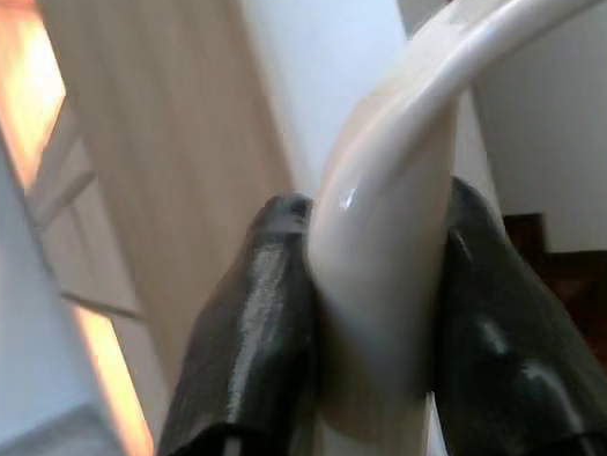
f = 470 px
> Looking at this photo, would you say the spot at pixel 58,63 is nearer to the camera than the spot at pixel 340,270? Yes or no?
no
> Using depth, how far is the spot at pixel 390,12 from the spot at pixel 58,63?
roughly 59.8 cm
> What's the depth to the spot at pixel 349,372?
roughly 7.0 cm
